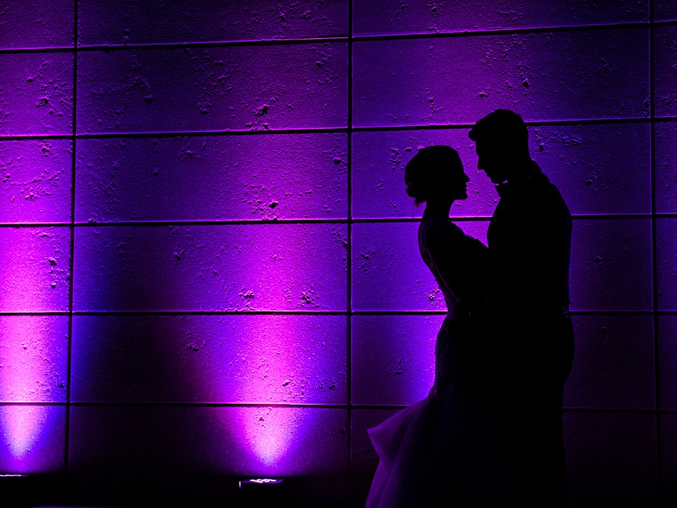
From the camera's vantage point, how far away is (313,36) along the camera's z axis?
151 inches

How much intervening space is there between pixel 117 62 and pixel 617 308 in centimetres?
320

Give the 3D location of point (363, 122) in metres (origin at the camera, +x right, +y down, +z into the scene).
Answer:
(0.14, -0.75, 3.77)

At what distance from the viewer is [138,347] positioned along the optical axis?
3.84 meters

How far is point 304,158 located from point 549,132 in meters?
1.38

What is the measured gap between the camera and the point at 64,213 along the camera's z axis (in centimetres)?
390

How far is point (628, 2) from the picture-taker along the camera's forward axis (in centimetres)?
366

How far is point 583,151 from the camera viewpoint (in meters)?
3.63

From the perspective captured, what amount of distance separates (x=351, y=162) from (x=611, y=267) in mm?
1545

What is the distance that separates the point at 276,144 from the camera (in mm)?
3824

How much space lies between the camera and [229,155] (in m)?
3.85

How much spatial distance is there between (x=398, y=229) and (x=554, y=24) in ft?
4.75

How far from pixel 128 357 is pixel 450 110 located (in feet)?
7.72

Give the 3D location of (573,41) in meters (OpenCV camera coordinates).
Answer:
(1.31, -1.19, 3.68)

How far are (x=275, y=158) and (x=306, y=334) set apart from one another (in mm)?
1032

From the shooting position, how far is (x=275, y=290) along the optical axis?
3.77 m

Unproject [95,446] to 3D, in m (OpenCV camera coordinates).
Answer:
(-1.42, 1.12, 3.82)

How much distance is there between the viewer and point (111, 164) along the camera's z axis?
3.90 metres
